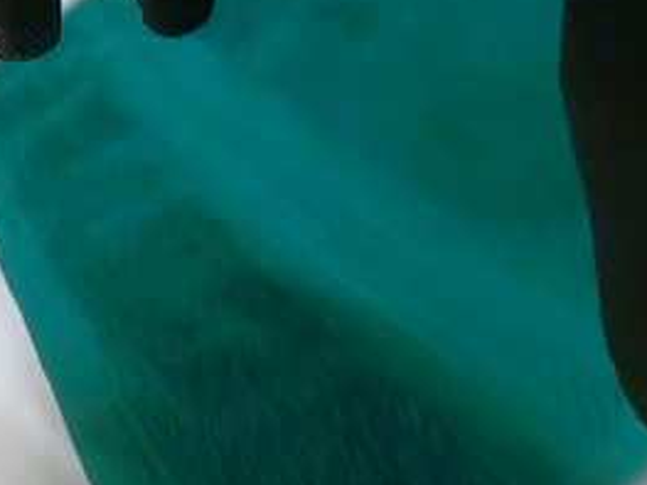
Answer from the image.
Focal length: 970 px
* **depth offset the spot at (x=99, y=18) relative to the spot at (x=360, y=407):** 20.2 centimetres
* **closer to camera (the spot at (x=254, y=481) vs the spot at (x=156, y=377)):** The spot at (x=254, y=481)
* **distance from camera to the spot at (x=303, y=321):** 23.9 centimetres
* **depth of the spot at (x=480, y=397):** 20.1 centimetres
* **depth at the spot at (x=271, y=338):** 23.9 centimetres
